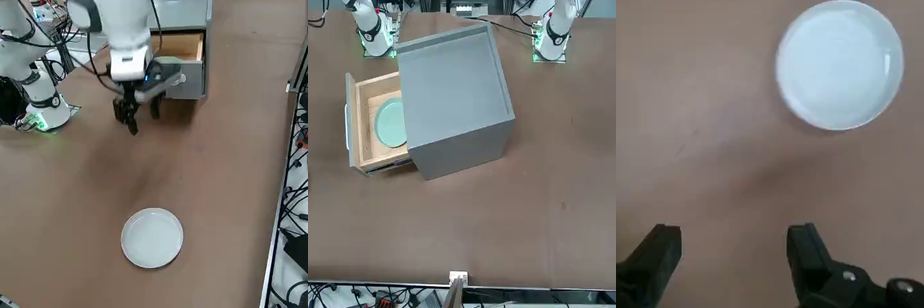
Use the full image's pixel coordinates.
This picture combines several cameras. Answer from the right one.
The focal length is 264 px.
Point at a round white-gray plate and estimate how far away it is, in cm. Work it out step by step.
Location: (839, 63)
Opposite edges: (839, 0), (839, 130)
Apparent size = 130 - 0 = 130 px
Real size ~ 18.8 cm
Distance = focal length * real size / apparent size = 264 * 18.8 / 130 = 38.2 cm
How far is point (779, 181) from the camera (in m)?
0.421
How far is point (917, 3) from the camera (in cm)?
39.0
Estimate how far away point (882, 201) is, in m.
0.428
